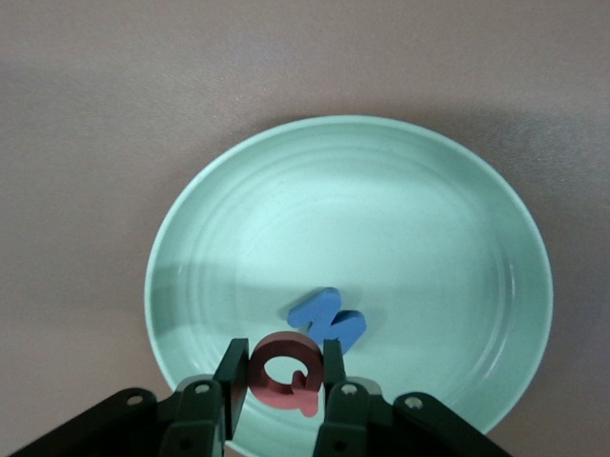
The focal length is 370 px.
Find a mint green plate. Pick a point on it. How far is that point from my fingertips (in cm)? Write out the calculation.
Where the fingertips would meet: pixel (284, 372), depth: about 16.4 cm
Mint green plate: pixel (374, 208), depth: about 18.6 cm
Ahead = object depth - fingertip depth = 18.6 - 16.4 = 2.2 cm
Right of the fingertips: about 4.4 cm
Down from the fingertips: about -7.4 cm
Total distance = sqrt(ahead^2 + right^2 + down^2) = sqrt(2.2^2 + 4.4^2 + (-7.4)^2) = 8.9 cm
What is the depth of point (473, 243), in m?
0.184
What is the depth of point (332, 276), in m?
0.198
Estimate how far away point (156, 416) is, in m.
0.113
